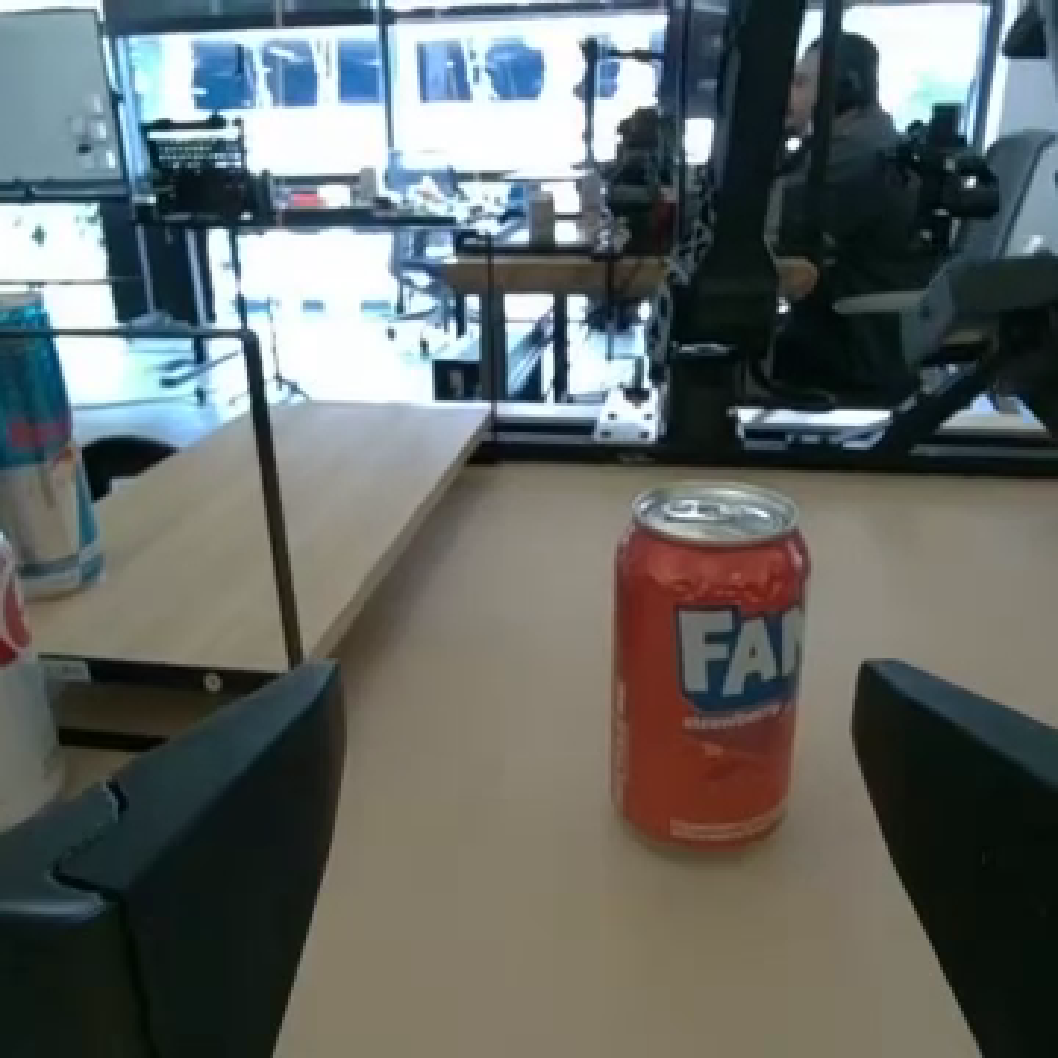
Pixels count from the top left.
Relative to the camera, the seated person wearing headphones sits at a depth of 2.1 m.
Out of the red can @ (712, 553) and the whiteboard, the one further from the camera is the whiteboard.
